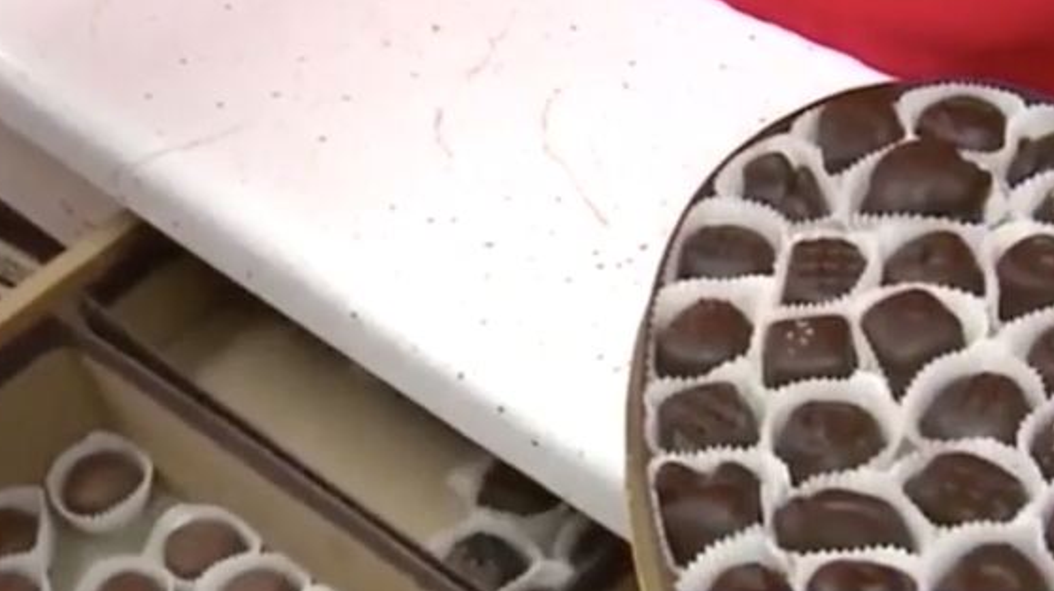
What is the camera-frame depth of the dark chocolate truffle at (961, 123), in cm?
89.8
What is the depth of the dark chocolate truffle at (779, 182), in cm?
88.3
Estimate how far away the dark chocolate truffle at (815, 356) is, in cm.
82.2
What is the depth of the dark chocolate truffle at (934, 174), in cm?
87.4
